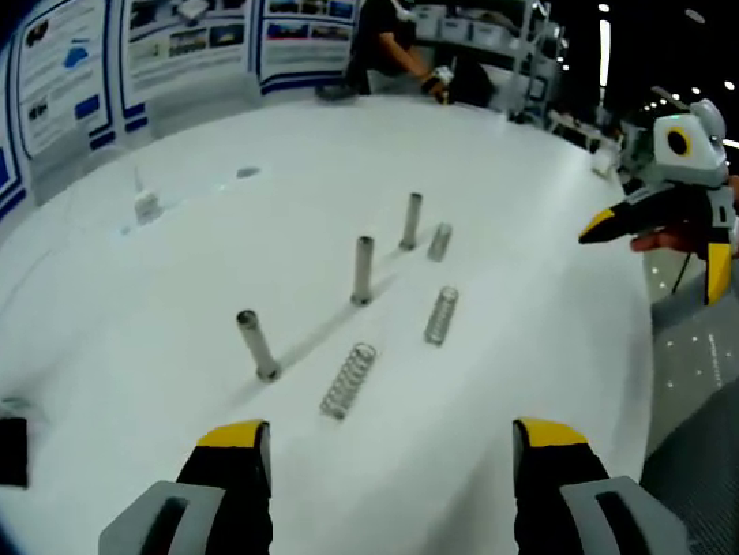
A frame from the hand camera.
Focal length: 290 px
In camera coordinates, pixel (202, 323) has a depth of 20.0 centimetres.
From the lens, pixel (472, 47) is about 166.4 centimetres away.
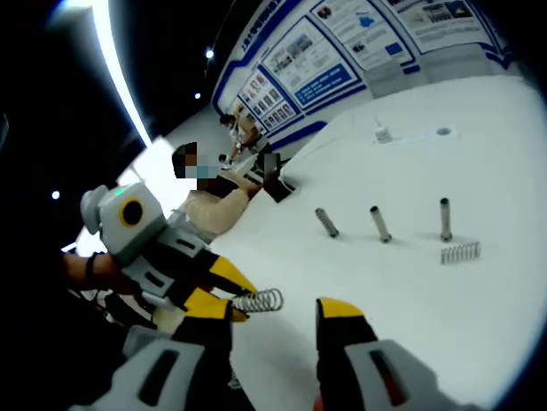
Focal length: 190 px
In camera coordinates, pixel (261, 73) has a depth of 245.0 centimetres.
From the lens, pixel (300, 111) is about 267.4 centimetres away.
